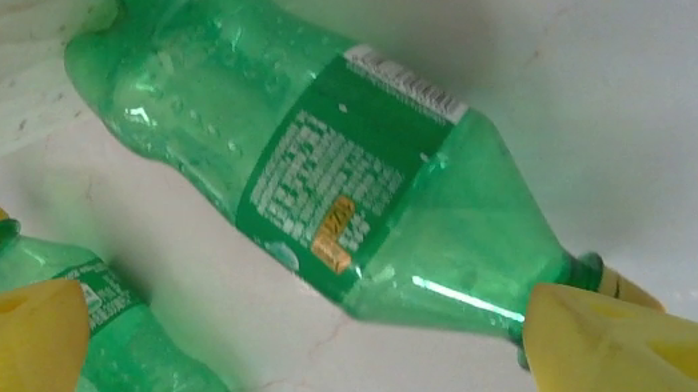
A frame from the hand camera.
Are my finger tips less than 1 centimeter off from the green bottle at 328,174? Reply YES or NO.
Answer:
NO
